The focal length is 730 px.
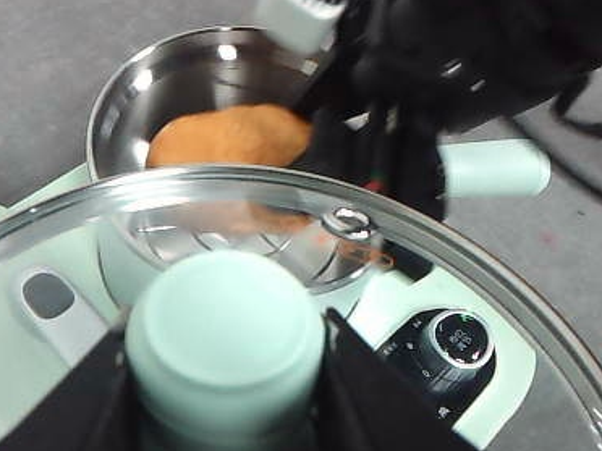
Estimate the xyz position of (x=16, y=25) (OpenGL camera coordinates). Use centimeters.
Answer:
(-21.9, 15.5, -54.2)

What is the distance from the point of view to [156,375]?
100 millimetres

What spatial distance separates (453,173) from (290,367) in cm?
30.8

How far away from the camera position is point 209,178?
18.1cm

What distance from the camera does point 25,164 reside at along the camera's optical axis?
1.574 ft

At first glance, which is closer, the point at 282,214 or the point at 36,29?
the point at 282,214

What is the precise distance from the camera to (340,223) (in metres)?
0.182

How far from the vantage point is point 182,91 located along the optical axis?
0.371 m

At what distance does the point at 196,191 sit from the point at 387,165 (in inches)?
4.22

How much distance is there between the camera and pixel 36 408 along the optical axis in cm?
9.0

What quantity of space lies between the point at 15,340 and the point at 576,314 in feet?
1.143

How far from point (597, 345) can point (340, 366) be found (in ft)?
1.415

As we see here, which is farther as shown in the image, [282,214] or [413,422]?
[282,214]

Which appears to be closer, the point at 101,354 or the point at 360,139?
the point at 101,354

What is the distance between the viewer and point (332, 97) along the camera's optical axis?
298 millimetres

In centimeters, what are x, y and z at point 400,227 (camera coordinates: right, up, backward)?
(2.3, 0.0, -17.8)

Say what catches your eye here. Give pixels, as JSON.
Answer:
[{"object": "potato", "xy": [225, 139]}]

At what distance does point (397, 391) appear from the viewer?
0.313ft
